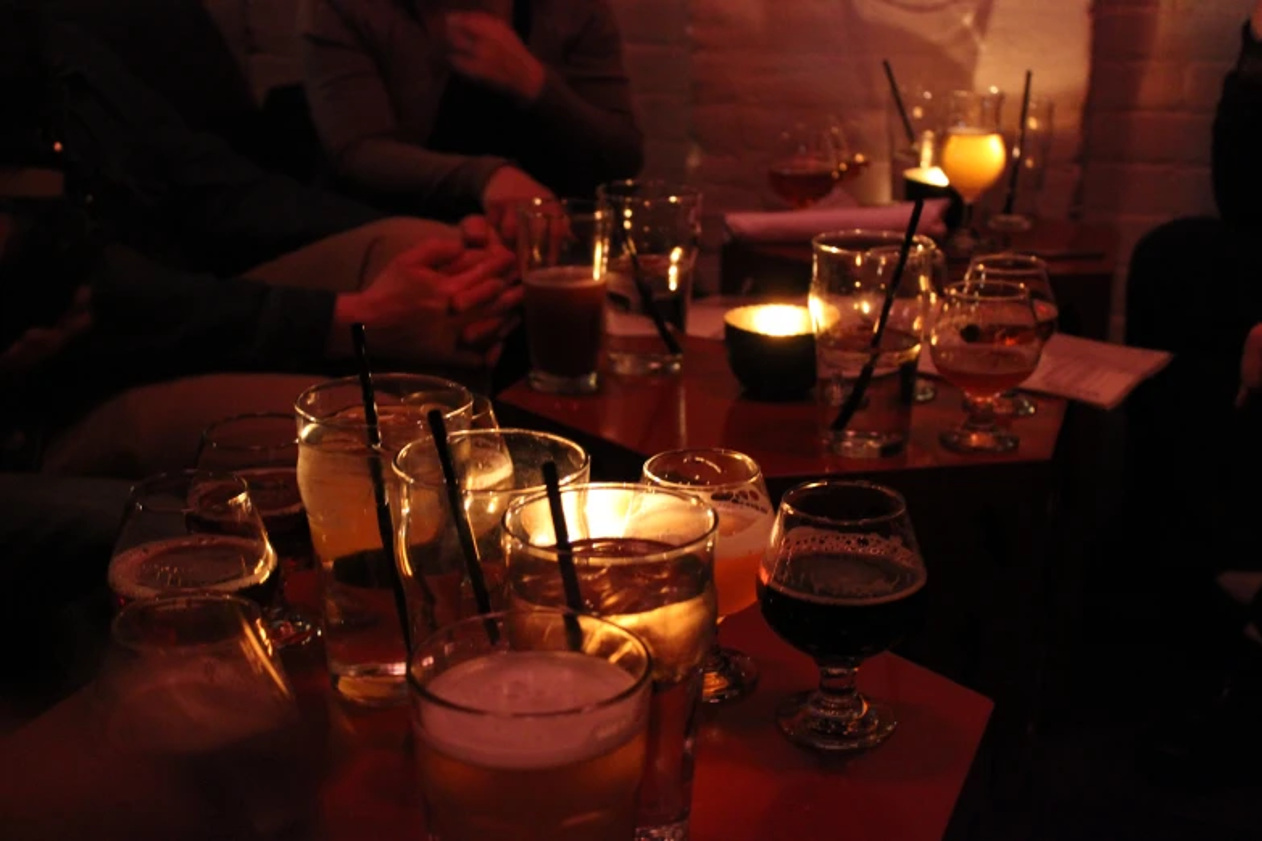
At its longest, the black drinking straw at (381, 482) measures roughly 5.8 inches.
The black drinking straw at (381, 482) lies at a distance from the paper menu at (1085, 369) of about 24.7 inches.
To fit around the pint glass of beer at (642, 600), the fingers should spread 3.2 inches.
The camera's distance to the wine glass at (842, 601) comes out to 34.1 inches.
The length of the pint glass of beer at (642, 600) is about 5.7 inches.
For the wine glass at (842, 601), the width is 2.8 inches.
